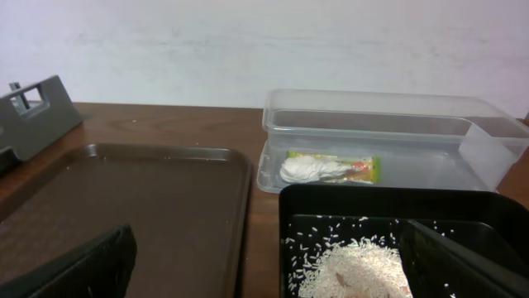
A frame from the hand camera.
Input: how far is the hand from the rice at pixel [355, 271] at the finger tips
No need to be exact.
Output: 206 millimeters.
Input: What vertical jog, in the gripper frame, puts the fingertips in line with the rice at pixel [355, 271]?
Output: Down by 146 millimeters.
